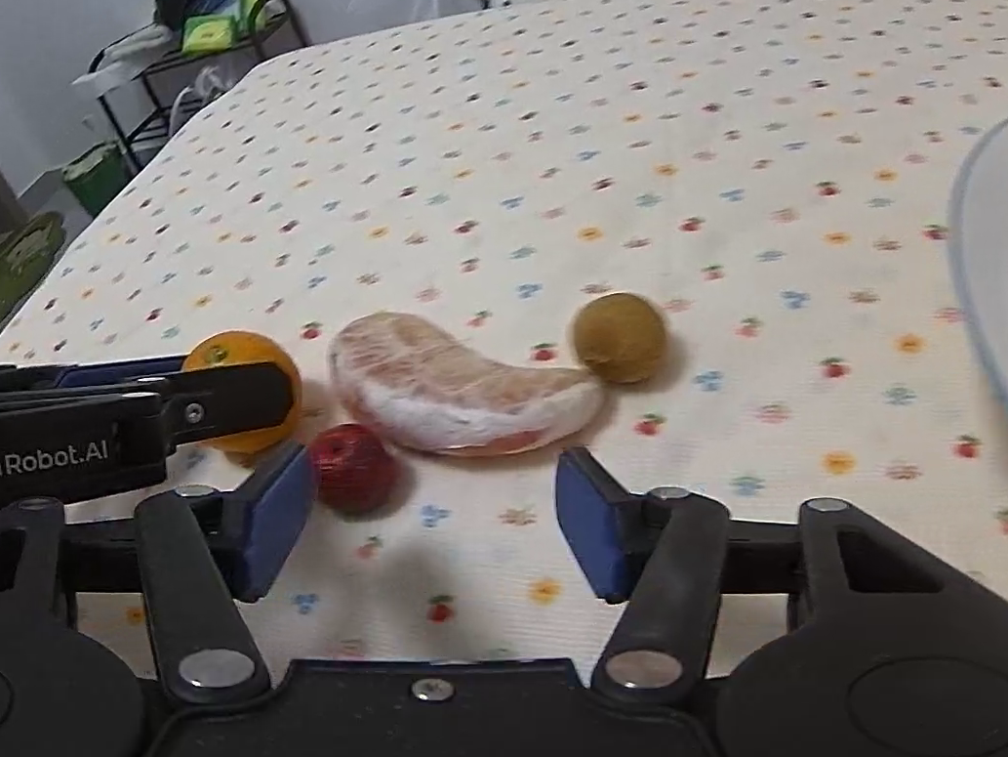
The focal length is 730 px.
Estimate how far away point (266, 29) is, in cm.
173.7
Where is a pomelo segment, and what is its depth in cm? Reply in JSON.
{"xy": [461, 388], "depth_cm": 19.7}
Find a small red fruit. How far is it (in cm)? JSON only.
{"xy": [355, 468], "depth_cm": 18.8}
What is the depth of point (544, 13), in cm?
44.7
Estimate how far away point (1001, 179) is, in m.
0.17
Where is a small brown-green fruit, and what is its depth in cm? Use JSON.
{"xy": [619, 336], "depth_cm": 19.2}
